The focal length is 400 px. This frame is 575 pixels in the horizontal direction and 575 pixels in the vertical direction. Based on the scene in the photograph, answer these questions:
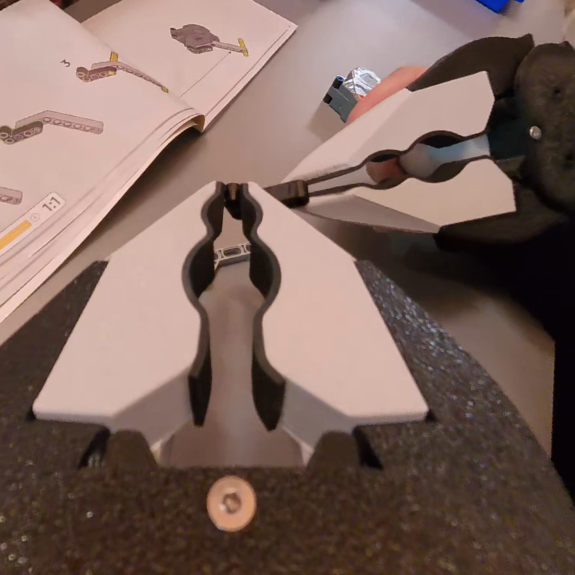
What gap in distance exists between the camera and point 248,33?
33.4 centimetres

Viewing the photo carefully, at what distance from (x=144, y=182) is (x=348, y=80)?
0.20 m

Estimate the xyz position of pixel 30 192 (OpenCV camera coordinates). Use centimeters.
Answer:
(-13.5, -5.0, 18.7)

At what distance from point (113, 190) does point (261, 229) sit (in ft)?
0.43

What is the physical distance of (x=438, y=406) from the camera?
0.07m

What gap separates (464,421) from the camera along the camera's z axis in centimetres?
7.2

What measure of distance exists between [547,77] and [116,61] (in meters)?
0.23

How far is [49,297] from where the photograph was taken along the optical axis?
0.595 feet

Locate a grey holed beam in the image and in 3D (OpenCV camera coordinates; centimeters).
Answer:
(232, 251), at (-3.4, -2.3, 23.1)

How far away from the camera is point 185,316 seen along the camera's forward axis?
0.266 feet

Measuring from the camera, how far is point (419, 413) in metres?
0.07

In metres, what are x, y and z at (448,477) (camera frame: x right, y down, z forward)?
(0.021, 0.026, 0.065)

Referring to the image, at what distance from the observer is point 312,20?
38.9 cm

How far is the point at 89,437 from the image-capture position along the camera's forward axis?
6.1 cm

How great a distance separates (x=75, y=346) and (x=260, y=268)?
0.05 metres

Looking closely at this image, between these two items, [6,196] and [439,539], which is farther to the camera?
[6,196]
